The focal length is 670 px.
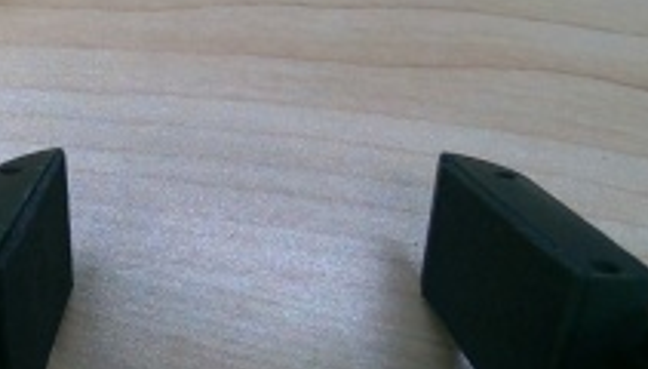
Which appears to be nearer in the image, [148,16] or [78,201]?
[78,201]

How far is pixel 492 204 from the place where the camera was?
8.6 cm

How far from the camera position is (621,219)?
5.14 inches

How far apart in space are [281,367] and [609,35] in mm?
100

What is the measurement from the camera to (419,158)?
13.0cm

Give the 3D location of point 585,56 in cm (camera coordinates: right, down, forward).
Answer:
(5.2, -2.6, 14.8)

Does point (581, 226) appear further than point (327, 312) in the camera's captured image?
No

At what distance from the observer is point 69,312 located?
0.340 ft

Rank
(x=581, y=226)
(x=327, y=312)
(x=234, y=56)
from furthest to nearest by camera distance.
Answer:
(x=234, y=56), (x=327, y=312), (x=581, y=226)

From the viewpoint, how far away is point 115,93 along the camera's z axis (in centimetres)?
12.4

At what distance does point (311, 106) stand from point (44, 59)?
54 mm

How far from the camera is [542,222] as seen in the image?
0.081 metres

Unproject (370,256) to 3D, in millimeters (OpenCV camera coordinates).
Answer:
(7, 12, 118)

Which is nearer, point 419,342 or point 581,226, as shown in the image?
point 581,226

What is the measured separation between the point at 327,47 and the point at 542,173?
0.047 metres

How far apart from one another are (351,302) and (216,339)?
0.023 metres

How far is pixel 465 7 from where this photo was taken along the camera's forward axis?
149 millimetres

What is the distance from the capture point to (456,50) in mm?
143

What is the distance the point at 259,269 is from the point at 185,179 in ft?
0.070

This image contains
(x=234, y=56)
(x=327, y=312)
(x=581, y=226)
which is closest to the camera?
(x=581, y=226)

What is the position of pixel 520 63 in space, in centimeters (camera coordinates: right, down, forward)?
(3.9, -2.5, 14.5)

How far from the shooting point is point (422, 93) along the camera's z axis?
137 mm
